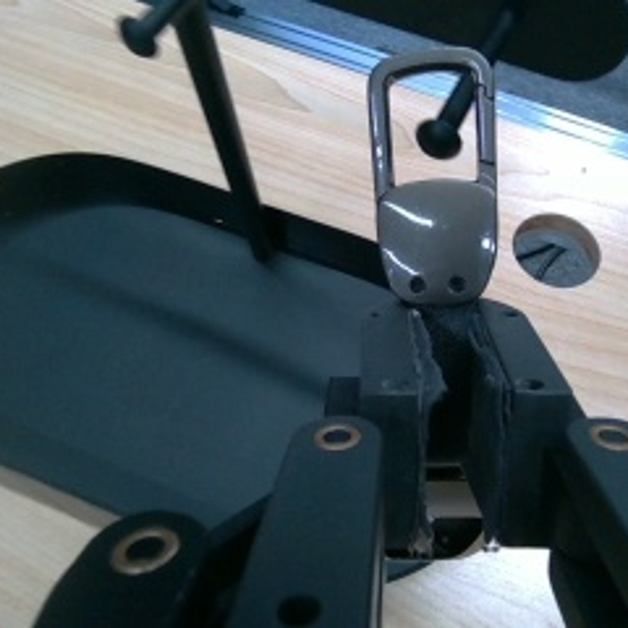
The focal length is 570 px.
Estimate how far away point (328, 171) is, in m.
0.339
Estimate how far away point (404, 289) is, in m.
0.113
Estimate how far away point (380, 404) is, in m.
0.080
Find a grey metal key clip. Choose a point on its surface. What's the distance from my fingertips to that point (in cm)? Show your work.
Where the fingertips would meet: pixel (436, 346), depth ≈ 11.2 cm
Grey metal key clip: pixel (435, 213), depth ≈ 10.8 cm
Ahead = object depth − fingertip depth = 10.8 − 11.2 = -0.4 cm
Right of the fingertips ≈ 0.0 cm
Down from the fingertips ≈ -2.6 cm
Distance = √(ahead² + right² + down²) = √((-0.4)² + 0.0² + (-2.6)²) = 2.6 cm
